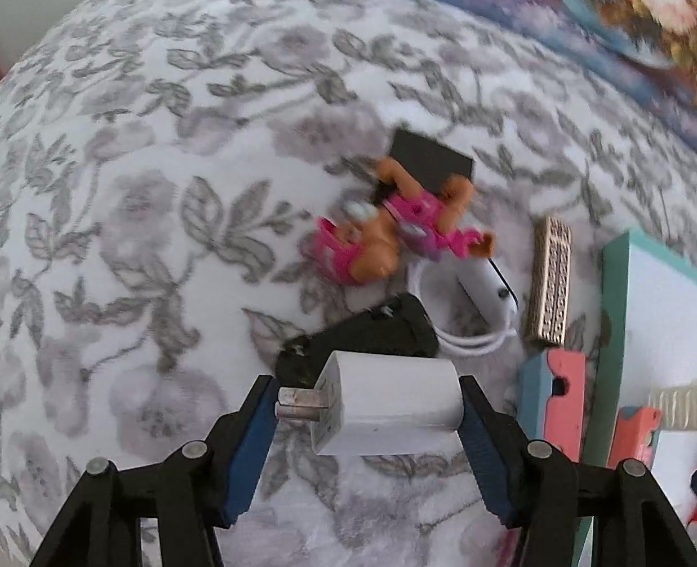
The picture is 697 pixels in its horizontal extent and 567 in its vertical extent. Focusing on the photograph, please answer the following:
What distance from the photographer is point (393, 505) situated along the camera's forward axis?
14.9 centimetres

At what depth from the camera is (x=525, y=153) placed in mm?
218

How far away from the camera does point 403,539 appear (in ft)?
0.468

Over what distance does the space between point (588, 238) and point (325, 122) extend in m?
0.200

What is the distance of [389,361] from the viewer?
107 mm

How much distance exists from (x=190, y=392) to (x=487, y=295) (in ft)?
0.515

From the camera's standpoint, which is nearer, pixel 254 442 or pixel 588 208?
pixel 254 442

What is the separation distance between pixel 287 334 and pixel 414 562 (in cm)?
14.3

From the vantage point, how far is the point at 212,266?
18.1cm

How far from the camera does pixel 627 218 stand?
0.211 metres

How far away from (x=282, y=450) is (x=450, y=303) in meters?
0.117

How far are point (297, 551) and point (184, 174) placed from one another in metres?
0.229

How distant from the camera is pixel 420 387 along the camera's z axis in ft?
0.335

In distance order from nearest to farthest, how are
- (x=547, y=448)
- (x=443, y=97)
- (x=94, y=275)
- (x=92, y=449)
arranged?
(x=547, y=448)
(x=92, y=449)
(x=94, y=275)
(x=443, y=97)

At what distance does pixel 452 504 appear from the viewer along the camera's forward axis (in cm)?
15.0

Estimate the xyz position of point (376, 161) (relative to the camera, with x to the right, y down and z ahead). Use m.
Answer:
(0.017, -0.076, 0.207)

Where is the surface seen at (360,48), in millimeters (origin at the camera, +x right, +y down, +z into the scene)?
(8, -198, 243)

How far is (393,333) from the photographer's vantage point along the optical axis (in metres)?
0.147

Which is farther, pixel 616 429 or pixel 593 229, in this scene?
pixel 593 229

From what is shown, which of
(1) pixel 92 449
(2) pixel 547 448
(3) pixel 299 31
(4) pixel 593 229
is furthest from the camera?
(3) pixel 299 31

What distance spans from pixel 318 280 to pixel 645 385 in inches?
9.31

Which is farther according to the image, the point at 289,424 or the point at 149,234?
the point at 149,234

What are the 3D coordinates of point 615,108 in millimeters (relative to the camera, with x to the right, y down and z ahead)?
(287, -196, 257)
